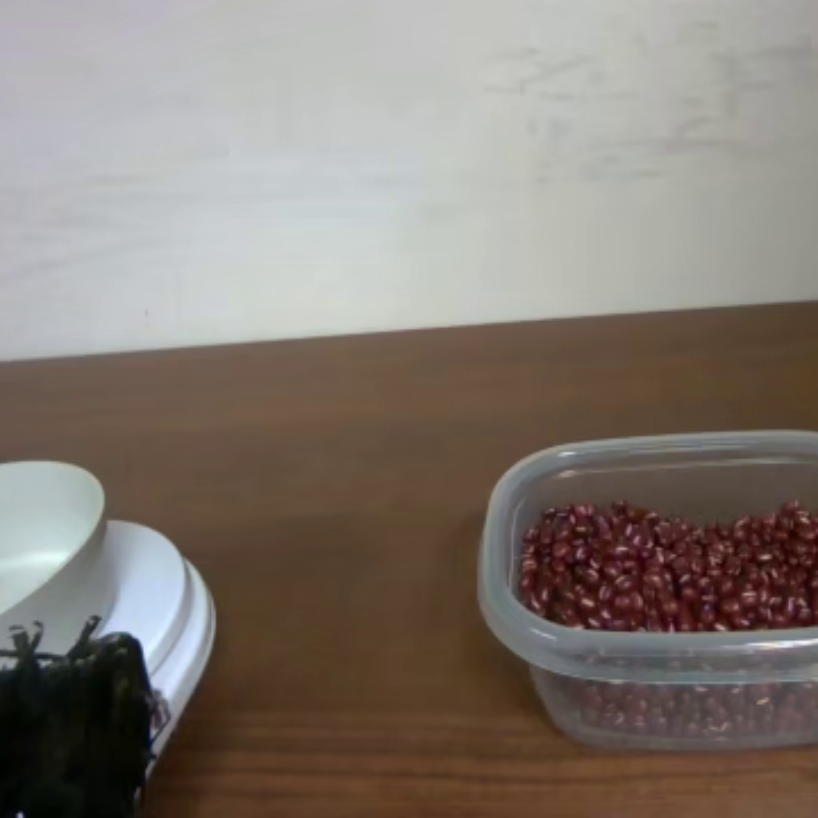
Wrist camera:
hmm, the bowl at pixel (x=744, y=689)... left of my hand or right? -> right
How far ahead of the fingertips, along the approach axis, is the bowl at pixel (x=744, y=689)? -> approximately 10.4 cm
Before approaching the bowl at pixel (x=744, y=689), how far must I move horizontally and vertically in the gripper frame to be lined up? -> right 7.3 cm, down 10.8 cm
